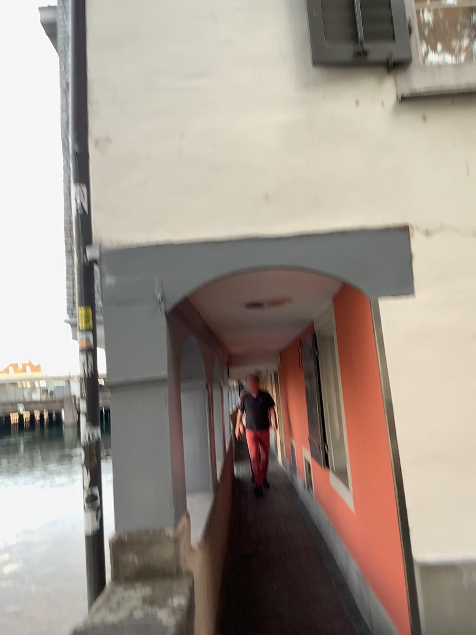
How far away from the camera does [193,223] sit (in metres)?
2.82

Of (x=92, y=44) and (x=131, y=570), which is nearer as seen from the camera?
(x=131, y=570)

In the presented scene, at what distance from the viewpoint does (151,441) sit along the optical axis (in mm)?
2699

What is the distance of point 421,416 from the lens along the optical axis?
104 inches

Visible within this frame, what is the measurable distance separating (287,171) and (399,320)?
982mm

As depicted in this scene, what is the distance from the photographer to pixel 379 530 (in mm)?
3029

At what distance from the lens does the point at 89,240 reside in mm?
2836

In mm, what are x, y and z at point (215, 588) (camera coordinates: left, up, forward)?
(146, -1709, 3326)

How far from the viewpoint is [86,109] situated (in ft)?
9.57

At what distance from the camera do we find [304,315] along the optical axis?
15.8 ft

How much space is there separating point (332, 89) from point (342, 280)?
1.04 metres

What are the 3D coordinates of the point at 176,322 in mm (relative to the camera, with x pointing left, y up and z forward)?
(376, -41, 3162)

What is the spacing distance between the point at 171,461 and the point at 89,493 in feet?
1.51

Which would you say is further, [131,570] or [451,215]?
[451,215]

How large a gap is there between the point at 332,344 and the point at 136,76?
2.74 metres

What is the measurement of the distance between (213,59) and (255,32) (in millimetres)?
280

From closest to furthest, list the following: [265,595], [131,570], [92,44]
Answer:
[131,570] → [92,44] → [265,595]

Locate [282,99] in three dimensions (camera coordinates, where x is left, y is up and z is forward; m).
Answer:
(-0.24, 1.17, 2.88)

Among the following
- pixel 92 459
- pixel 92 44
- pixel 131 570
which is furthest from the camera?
pixel 92 44

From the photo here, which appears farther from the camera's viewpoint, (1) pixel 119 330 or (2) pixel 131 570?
(1) pixel 119 330

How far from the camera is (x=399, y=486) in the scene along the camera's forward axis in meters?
2.60

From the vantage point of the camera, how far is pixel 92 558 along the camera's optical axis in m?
2.68

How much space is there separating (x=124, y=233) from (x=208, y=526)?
210 centimetres
